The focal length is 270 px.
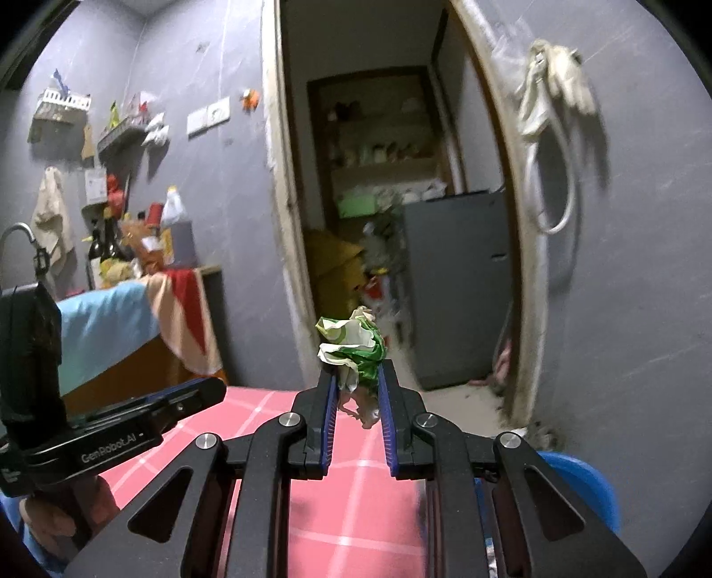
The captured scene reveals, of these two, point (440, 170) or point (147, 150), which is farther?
point (440, 170)

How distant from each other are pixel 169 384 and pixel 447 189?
1927mm

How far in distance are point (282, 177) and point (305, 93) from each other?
63.63 inches

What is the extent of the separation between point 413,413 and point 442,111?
6.968ft

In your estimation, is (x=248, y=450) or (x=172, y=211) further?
(x=172, y=211)

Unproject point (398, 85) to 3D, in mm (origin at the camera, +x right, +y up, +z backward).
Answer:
(354, 1666, -1666)

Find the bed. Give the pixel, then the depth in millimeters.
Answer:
(356,489), 233 millimeters

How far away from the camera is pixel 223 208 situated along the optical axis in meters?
0.731

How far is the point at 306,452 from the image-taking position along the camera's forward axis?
2.65 inches

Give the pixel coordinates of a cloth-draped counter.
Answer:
(134,329)

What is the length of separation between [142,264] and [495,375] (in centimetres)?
141.6

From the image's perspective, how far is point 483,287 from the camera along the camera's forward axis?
1.069 meters

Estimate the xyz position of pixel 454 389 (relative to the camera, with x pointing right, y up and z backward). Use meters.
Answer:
(0.478, -0.446, -1.183)

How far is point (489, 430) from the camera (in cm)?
86.1

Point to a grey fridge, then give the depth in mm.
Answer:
(459,285), 1073 mm

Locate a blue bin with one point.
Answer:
(579, 485)

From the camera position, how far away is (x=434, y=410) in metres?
1.078

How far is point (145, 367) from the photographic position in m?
0.434

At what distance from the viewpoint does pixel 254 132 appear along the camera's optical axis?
2.203 ft

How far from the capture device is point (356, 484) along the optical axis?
24.1 cm

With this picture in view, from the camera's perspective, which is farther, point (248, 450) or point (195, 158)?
point (195, 158)
